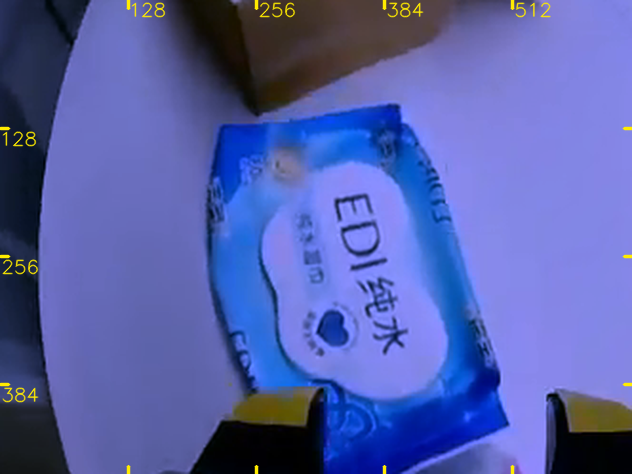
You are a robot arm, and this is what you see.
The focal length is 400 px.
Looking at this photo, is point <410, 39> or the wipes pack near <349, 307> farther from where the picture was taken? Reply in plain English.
The more distant is point <410, 39>.
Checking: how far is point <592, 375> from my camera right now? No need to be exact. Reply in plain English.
Looks like 18cm.
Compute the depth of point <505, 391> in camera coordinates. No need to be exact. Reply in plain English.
19cm from the camera.
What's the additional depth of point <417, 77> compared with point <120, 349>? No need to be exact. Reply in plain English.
6cm.
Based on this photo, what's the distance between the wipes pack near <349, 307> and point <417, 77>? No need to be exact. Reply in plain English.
~18cm
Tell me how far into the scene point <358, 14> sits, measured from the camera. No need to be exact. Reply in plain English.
The camera is 21cm from point <358, 14>.
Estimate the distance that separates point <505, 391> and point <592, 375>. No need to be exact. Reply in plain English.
6cm or so.
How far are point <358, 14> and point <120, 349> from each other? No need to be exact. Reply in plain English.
Around 23cm, point to point.
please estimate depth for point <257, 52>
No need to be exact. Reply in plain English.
That's 20cm.
